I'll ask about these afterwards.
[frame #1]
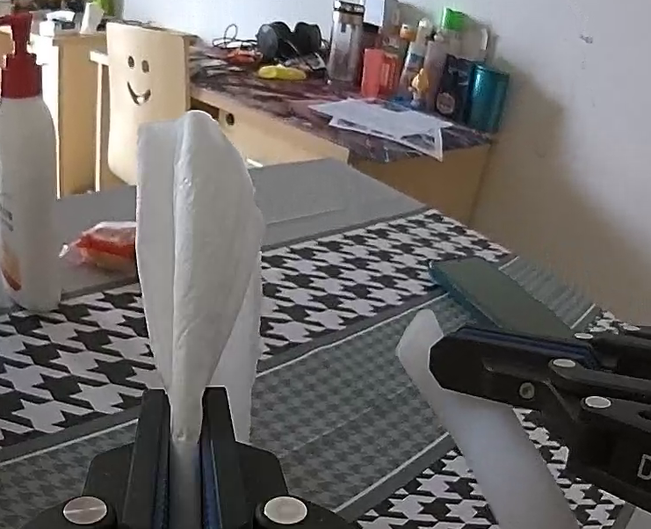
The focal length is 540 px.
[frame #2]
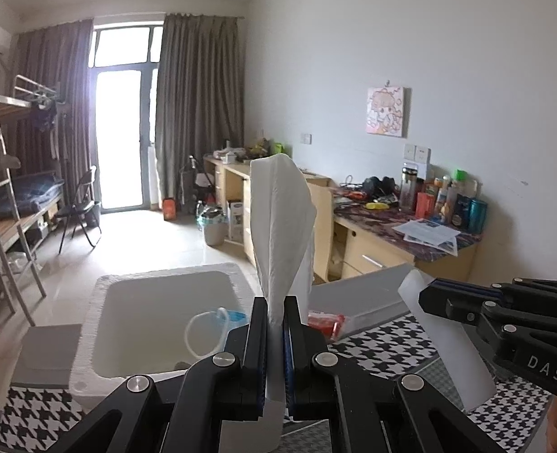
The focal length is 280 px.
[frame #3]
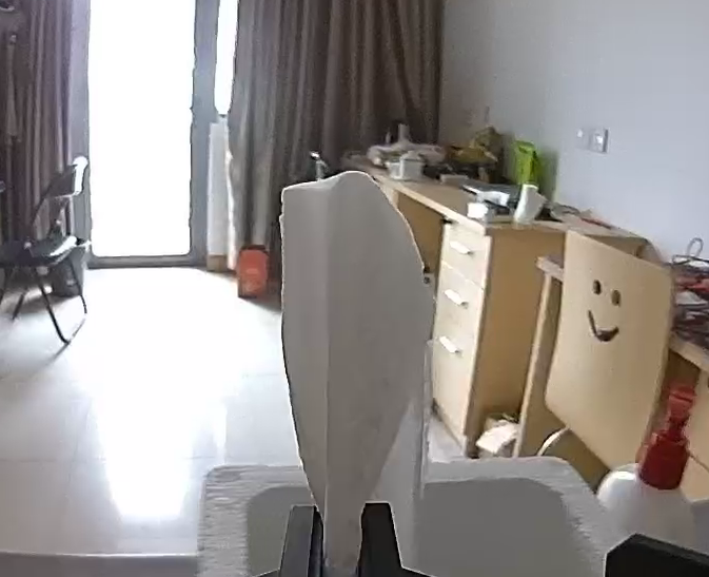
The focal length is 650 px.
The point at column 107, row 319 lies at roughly 294.5 cm from the camera.
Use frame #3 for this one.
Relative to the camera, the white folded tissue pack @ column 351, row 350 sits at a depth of 12.7 cm.
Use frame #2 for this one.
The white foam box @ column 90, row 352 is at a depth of 17.1 cm.
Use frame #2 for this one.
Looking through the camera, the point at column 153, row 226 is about 299.8 cm away.
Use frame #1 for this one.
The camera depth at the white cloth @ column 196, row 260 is 12.1 cm.
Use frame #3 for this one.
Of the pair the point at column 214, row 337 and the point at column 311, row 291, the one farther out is the point at column 214, row 337.
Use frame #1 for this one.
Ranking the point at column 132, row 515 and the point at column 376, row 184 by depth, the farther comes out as the point at column 376, row 184.
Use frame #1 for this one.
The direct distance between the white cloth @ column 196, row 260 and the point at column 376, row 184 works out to 60.6 cm.
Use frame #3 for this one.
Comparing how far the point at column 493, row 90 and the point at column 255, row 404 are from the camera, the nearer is the point at column 255, row 404.
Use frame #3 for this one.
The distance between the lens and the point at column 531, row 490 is 28.7 cm.
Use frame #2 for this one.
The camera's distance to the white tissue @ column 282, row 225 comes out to 12.8 cm.
